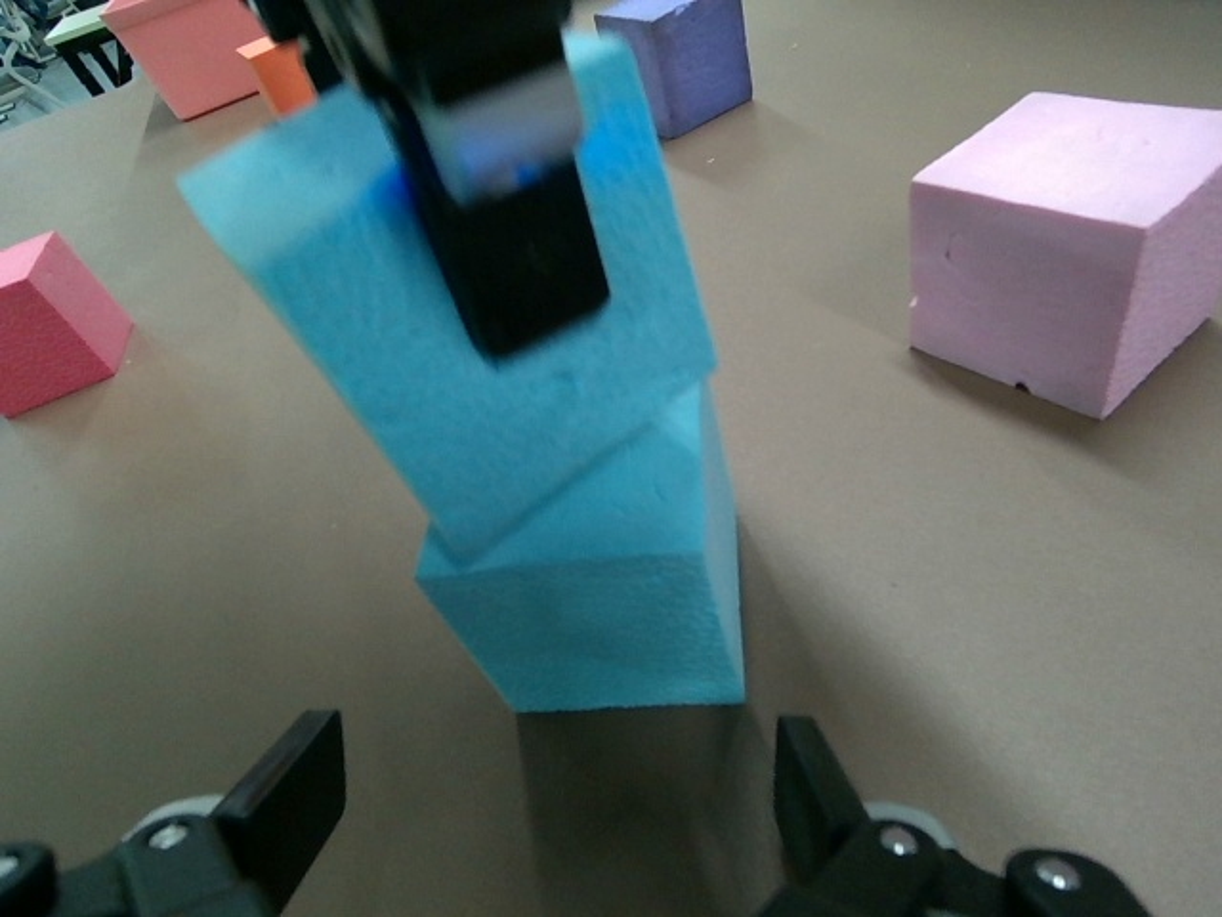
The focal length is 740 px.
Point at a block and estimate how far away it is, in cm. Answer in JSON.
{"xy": [1066, 228], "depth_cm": 18.3}
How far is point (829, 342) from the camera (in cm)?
26.3
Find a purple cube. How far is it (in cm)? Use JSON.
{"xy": [690, 42], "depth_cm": 39.2}
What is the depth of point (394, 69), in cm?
8.1
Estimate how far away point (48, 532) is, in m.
0.30
